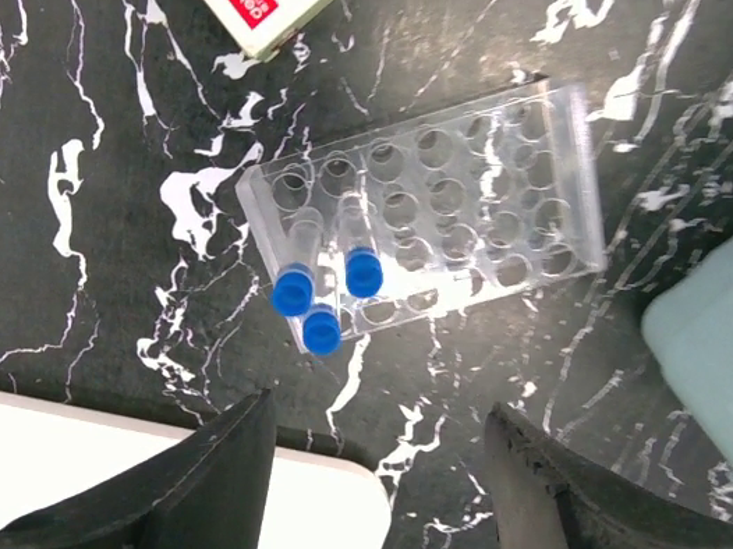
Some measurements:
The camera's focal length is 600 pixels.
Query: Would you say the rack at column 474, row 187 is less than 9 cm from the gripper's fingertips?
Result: no
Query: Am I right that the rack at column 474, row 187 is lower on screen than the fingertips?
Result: no
